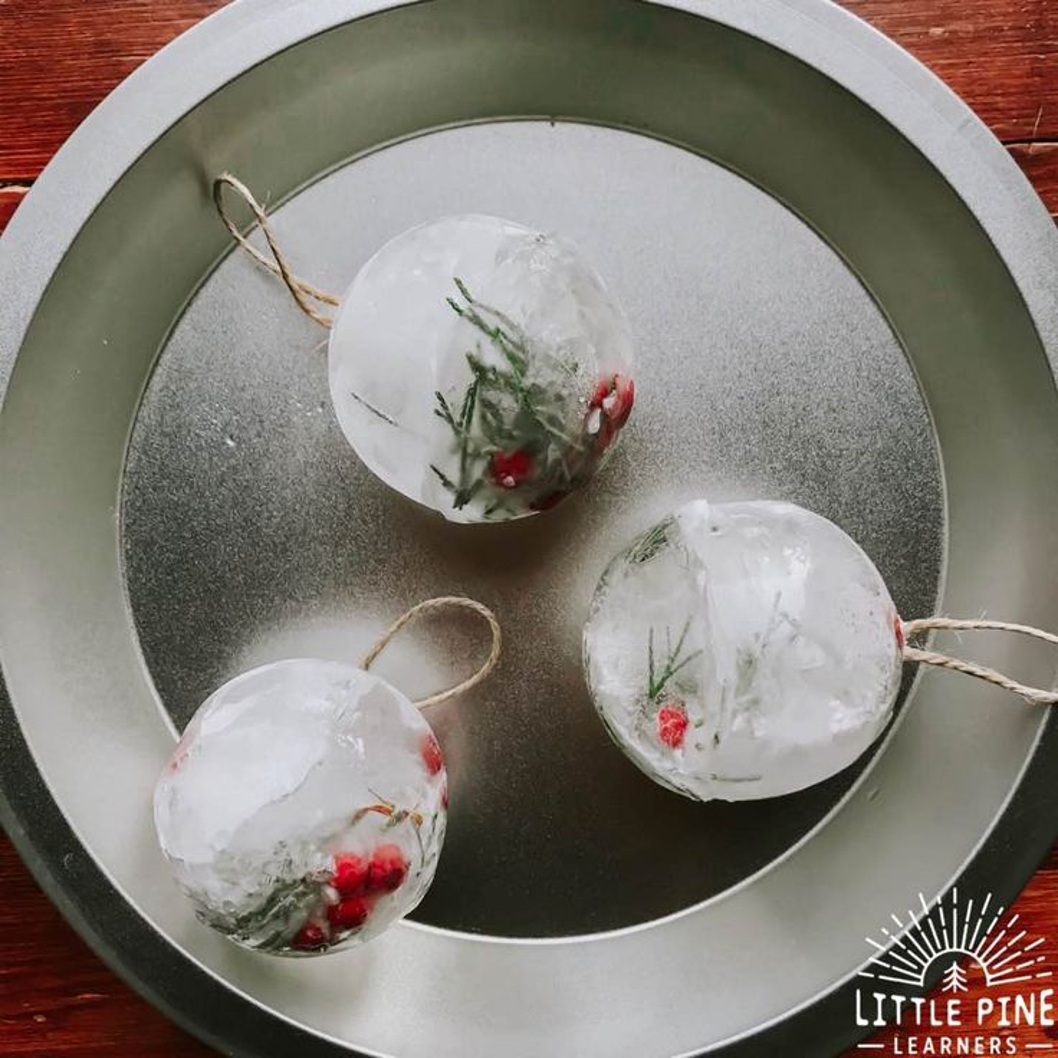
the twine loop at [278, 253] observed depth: 13.6 in
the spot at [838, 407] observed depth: 14.4 in
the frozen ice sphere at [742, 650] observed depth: 12.1 in
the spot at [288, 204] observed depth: 14.4 in
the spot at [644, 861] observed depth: 14.3 in
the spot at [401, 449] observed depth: 12.5 in
